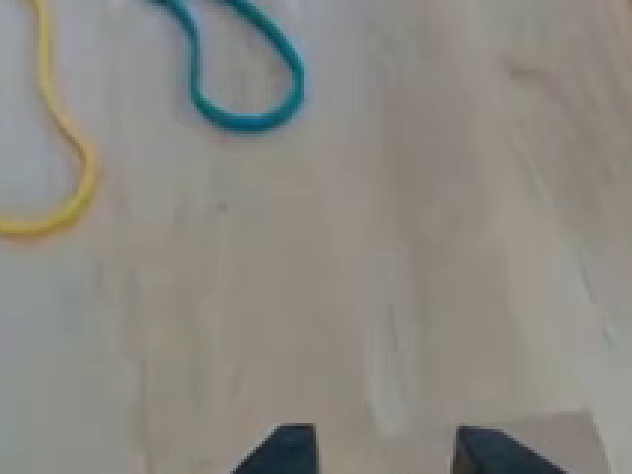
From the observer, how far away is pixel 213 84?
0.236 m

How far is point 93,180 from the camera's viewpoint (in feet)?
0.718

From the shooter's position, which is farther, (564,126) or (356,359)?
(564,126)

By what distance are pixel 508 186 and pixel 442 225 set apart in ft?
0.062

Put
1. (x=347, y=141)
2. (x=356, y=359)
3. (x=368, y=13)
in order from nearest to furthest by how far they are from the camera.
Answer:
(x=356, y=359), (x=347, y=141), (x=368, y=13)

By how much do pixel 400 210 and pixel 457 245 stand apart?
1.5 cm

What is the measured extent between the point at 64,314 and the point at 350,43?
0.321 ft

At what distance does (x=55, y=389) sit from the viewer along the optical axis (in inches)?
7.58

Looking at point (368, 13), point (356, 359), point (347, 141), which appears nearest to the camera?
point (356, 359)

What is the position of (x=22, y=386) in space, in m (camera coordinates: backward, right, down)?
(-0.193, -0.059, 0.030)

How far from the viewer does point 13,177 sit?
0.219m

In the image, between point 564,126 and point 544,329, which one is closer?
point 544,329

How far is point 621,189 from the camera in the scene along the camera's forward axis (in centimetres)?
22.3

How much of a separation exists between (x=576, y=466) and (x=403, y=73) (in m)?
0.103

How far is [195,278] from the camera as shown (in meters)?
0.207

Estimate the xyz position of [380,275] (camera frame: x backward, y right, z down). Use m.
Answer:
(-0.209, 0.014, 0.009)

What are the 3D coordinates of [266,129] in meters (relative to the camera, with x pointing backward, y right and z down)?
(-0.228, -0.011, -0.024)

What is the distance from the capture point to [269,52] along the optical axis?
0.793 feet

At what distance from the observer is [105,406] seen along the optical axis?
0.191 m

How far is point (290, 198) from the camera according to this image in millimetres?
219

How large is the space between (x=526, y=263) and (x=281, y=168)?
2.30 inches

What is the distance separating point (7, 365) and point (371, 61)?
112mm

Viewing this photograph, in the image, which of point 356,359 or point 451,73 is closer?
point 356,359
